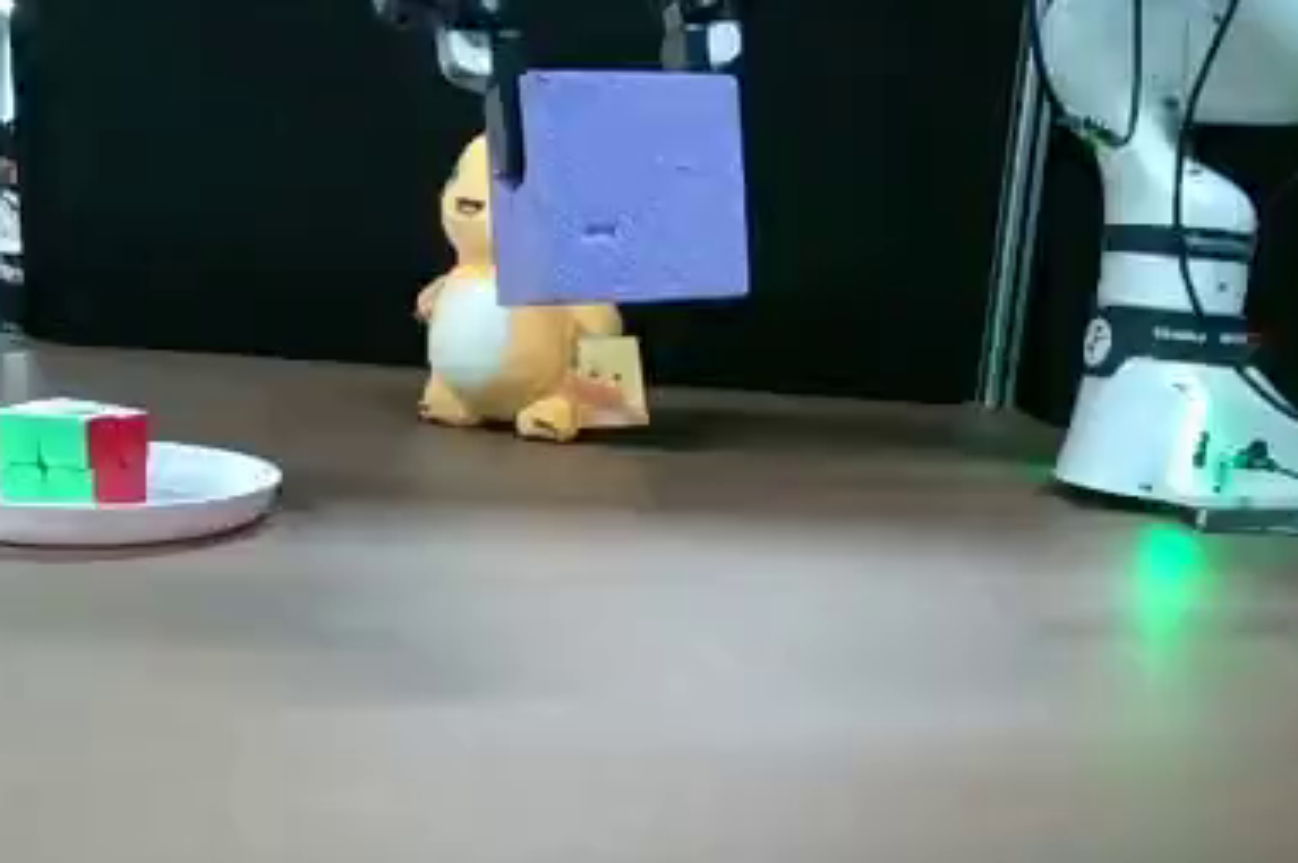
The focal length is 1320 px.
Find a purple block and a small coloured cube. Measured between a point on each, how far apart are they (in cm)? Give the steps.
Purple block: pixel (630, 205), depth ≈ 36.3 cm
Small coloured cube: pixel (69, 453), depth ≈ 62.1 cm
Difference in the image plane ≈ 30.3 cm
Depth difference = 62.1 − 36.3 = 25.8 cm
Straight-line distance = √(difference in the image plane² + depth difference²) = √(30.3² + 25.8²) = 39.8 cm
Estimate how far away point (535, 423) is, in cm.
105.0
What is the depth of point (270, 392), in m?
1.173
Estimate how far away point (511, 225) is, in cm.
36.9
